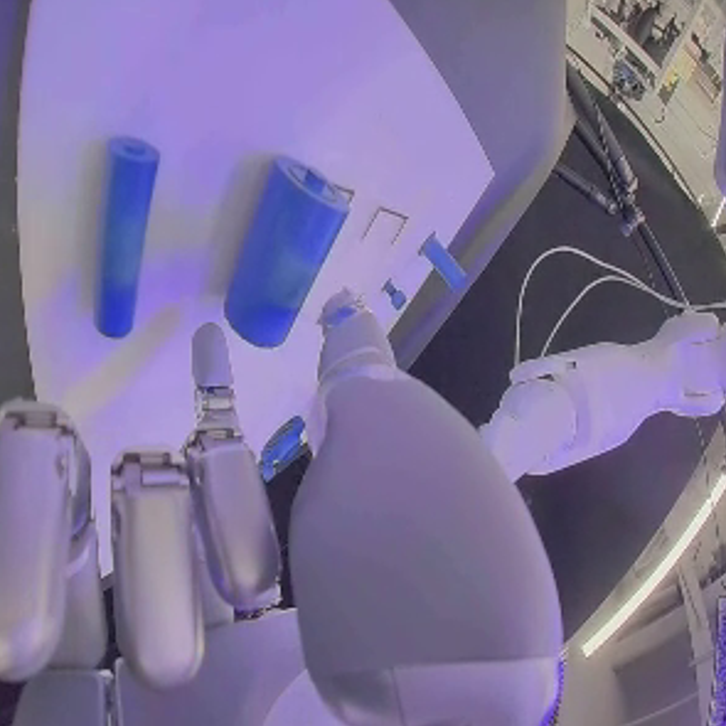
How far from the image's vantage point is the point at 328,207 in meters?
0.112

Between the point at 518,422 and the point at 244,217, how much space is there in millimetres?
329

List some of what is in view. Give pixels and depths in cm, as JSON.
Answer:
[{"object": "cylinder", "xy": [296, 247], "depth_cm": 11.6}, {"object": "thin blue rod", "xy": [126, 232], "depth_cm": 7.1}]

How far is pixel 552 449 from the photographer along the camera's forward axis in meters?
0.350

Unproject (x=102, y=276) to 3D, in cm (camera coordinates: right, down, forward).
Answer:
(-7.4, -2.3, 7.6)

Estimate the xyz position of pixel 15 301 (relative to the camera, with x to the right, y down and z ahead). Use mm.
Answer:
(-103, -20, 65)

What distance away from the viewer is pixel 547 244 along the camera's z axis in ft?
2.289

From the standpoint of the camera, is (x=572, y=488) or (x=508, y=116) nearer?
(x=508, y=116)

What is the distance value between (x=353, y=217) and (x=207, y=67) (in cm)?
9.2

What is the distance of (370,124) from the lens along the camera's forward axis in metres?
0.147

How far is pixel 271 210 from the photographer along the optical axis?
112 mm

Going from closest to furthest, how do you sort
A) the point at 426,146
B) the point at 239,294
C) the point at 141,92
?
the point at 141,92 < the point at 239,294 < the point at 426,146

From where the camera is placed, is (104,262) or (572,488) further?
(572,488)

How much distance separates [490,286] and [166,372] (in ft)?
2.481

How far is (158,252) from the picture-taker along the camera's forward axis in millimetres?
101

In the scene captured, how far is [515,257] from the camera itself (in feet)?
2.397

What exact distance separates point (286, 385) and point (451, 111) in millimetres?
206

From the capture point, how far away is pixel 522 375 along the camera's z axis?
0.400 m
